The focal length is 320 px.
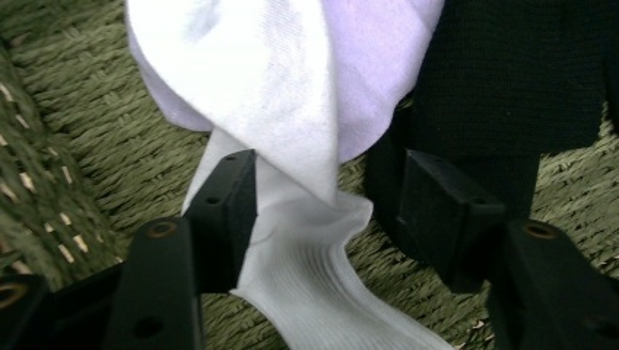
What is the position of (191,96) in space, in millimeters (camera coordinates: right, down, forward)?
(-41, -27, 111)

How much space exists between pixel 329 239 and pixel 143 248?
0.259 ft

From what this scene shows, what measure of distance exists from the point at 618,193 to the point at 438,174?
0.152m

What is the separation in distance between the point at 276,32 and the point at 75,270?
10.6 cm

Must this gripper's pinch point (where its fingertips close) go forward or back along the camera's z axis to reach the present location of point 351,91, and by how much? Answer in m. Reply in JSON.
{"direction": "forward", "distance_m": 0.023}

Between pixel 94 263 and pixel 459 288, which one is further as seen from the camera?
pixel 94 263

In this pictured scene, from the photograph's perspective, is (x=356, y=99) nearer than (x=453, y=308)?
Yes

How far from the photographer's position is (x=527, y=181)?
0.141m

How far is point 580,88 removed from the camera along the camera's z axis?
0.143 m

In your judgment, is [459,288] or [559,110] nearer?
[459,288]

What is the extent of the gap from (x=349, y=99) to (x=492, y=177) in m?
0.072

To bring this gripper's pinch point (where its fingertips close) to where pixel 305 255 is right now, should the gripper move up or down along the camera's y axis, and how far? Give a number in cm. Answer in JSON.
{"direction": "down", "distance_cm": 3.2}

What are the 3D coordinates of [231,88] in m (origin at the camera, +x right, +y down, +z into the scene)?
(-0.027, -0.030, 0.111)

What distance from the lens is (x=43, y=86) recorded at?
0.132 metres

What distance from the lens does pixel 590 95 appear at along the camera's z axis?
0.145m

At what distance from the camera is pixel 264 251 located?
0.146 meters

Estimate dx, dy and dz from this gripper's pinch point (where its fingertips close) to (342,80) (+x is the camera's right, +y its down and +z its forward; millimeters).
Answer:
(4, -42, 22)

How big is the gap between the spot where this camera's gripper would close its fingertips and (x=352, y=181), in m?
0.043

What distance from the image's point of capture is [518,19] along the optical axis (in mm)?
133

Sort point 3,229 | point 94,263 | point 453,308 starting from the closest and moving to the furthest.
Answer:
point 3,229, point 94,263, point 453,308

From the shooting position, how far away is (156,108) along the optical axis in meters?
0.139

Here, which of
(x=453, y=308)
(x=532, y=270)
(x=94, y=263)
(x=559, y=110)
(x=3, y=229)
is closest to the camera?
(x=532, y=270)

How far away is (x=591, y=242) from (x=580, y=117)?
76 mm

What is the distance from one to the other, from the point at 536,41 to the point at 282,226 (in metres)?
0.136

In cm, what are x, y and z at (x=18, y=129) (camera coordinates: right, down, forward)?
(-10.4, -1.7, 11.2)

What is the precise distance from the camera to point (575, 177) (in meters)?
0.165

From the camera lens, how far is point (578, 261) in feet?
0.206
